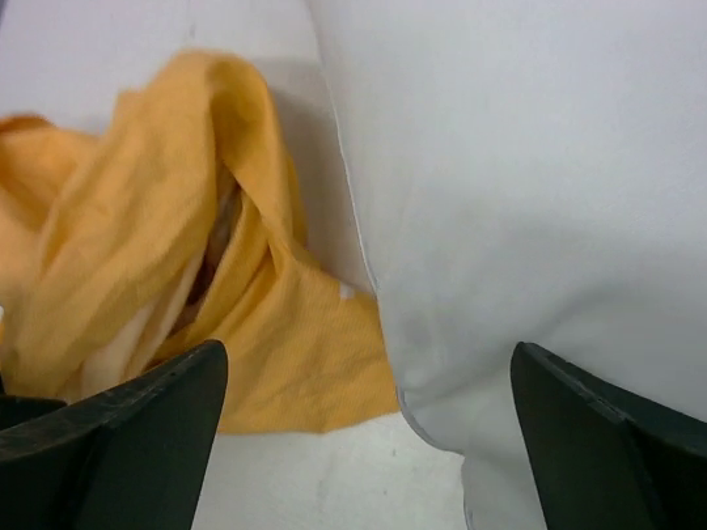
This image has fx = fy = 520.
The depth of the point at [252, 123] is 338 mm.
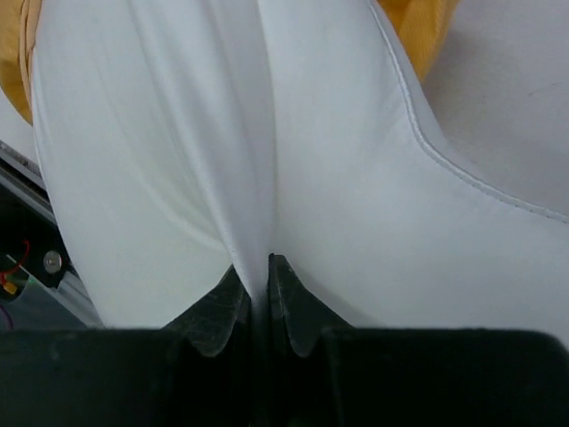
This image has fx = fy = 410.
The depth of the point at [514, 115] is 336 mm.
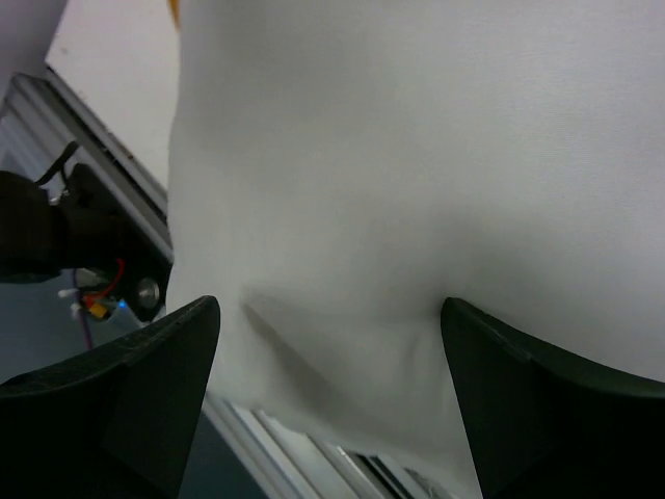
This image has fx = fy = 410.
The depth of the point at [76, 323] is 475 mm.
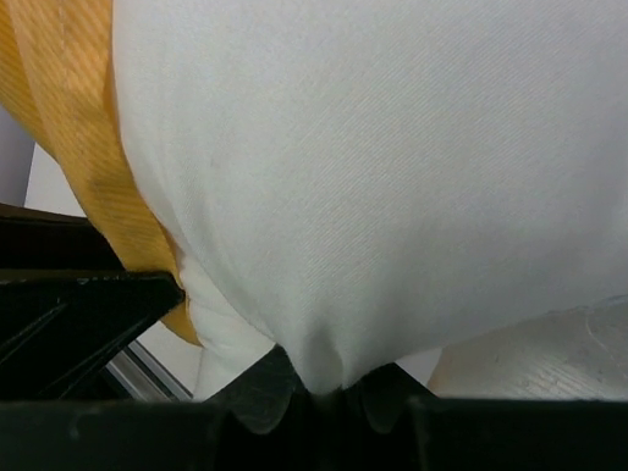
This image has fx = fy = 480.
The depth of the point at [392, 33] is 76 mm.
